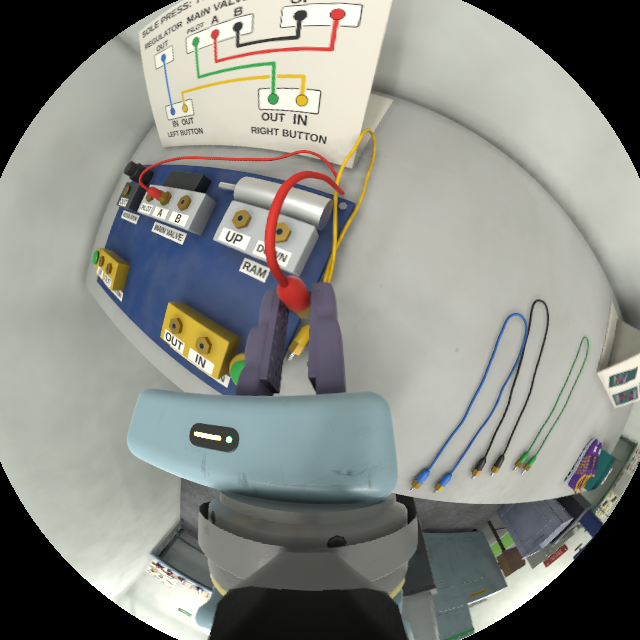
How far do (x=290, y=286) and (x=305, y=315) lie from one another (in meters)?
0.031

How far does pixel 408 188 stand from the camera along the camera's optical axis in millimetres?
212

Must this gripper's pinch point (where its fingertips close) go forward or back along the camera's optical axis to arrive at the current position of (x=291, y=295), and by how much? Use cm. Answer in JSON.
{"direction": "back", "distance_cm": 2.5}

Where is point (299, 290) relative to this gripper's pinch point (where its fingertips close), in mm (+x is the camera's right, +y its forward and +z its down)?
(-5, -23, 1)

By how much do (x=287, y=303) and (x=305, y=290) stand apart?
0.011 meters

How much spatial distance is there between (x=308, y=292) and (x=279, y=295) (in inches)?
0.73

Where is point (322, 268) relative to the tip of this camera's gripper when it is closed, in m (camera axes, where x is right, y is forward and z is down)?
(0.007, 0.105, -0.041)

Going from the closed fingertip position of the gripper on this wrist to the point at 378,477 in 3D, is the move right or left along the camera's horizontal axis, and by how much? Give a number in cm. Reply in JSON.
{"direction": "right", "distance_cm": 1.8}

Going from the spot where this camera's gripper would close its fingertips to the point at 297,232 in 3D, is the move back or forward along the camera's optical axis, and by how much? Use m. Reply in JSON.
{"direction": "forward", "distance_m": 0.076}

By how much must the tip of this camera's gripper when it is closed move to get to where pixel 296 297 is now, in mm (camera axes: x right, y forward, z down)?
(-7, -23, 4)

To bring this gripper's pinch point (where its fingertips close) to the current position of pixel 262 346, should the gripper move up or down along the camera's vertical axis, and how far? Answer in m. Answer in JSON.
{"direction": "down", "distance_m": 0.026}

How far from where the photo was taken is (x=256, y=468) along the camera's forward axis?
44 millimetres

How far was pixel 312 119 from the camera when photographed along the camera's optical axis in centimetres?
16.9

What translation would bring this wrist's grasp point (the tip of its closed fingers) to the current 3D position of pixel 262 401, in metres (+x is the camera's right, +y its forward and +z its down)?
(-0.013, -0.059, 0.039)

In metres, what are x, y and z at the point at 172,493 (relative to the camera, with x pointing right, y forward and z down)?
(-1.470, 1.213, 1.729)

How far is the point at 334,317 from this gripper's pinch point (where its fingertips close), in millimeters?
26

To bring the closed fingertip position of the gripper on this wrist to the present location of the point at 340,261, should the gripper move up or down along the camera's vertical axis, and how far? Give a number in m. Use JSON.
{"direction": "up", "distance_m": 0.051}

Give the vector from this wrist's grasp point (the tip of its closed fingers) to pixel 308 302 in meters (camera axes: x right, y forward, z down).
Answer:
(-0.002, -0.008, 0.005)

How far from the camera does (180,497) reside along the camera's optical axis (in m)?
1.409

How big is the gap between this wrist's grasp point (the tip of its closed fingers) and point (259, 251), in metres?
0.114
